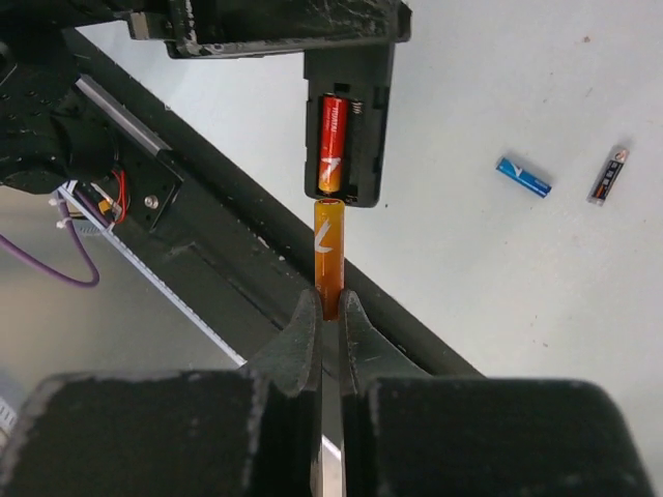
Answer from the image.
Give me the depth of the surface at <346, 146>. (Unit: mm) Leave out the unit.
Answer: 185
Order the surface at <26, 126> and the surface at <19, 334> by distance to the camera: which is closest?
Answer: surface at <26, 126>
Along the viewing direction, how far away is the surface at <188, 245>, in mm? Leave out the unit.
Answer: 429
Depth reading at the surface at <540, 298>, in mm? Leave out the unit.
Answer: 328
Guess how far the surface at <162, 480> is from the lens. (Unit: mm) Leave out the unit.
Answer: 29
